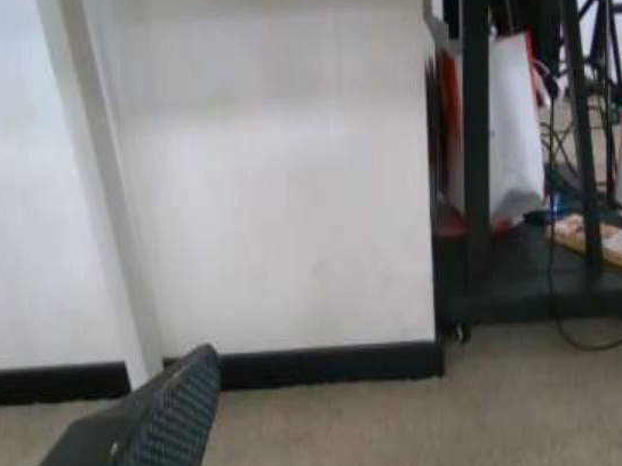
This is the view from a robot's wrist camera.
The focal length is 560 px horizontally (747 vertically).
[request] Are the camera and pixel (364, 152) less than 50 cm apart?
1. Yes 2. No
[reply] 2. No
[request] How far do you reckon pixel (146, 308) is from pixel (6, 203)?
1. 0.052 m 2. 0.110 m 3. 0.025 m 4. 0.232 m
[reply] 4. 0.232 m
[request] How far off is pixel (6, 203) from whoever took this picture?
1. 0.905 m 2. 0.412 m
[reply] 1. 0.905 m
